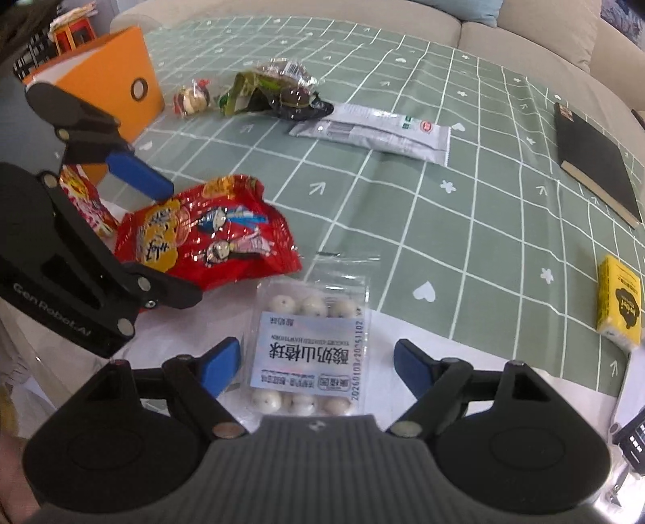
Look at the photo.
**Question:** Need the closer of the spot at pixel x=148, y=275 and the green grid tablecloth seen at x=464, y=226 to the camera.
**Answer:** spot at pixel x=148, y=275

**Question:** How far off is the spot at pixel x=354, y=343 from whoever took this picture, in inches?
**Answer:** 5.8

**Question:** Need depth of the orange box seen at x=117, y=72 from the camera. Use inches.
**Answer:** 7.7

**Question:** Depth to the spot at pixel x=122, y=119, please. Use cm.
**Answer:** 23.1

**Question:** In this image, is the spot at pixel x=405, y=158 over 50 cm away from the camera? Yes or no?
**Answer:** no

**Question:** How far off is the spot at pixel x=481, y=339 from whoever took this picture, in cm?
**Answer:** 16.3

